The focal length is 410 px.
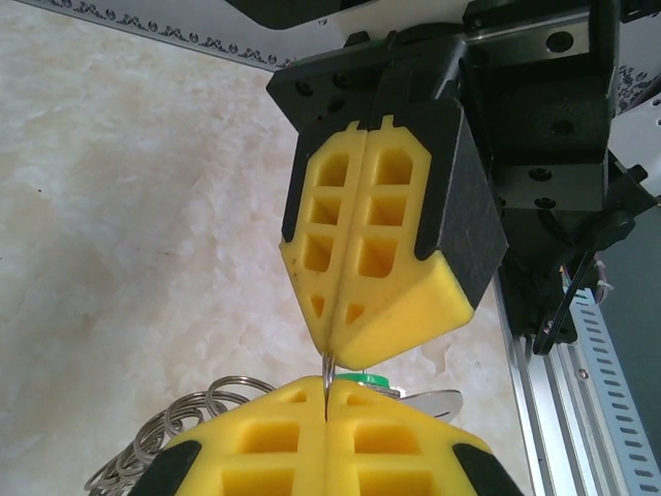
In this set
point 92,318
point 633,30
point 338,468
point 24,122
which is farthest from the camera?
point 633,30

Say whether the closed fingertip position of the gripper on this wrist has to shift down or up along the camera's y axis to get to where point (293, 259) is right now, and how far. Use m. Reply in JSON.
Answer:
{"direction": "up", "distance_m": 0.032}

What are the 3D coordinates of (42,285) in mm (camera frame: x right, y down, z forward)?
(-215, 26, 309)

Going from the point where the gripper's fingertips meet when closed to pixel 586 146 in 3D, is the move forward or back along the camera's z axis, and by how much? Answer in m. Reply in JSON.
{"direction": "forward", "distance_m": 0.021}

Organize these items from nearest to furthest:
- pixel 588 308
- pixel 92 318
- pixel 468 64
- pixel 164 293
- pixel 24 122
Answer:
pixel 468 64 < pixel 92 318 < pixel 164 293 < pixel 24 122 < pixel 588 308

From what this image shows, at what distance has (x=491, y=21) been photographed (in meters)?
0.10

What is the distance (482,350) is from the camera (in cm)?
37.4

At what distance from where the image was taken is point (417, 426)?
70 millimetres

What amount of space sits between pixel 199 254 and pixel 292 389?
0.964 ft

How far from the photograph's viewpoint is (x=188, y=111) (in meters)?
0.46

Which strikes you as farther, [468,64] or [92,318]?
[92,318]

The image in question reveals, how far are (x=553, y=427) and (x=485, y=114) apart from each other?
332 millimetres

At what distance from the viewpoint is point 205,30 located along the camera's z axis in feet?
1.94

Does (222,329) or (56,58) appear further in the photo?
(56,58)

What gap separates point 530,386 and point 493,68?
1.108 ft

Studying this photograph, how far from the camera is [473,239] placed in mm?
105

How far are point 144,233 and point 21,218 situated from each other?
97 mm

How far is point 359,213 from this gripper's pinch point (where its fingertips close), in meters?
0.05

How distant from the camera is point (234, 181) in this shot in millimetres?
416

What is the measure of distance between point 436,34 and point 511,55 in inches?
0.86

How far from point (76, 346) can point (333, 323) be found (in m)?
0.27

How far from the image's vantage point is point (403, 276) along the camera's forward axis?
3.69 inches

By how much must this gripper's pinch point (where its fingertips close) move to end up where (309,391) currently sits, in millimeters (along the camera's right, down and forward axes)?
(-4, -5, -10)

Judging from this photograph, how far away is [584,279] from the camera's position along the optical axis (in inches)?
18.17

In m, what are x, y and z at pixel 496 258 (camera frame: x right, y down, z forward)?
(0.052, 0.002, 0.122)

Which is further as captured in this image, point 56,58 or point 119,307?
point 56,58

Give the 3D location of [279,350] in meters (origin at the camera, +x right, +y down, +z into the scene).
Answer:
(-0.035, 0.080, 0.326)
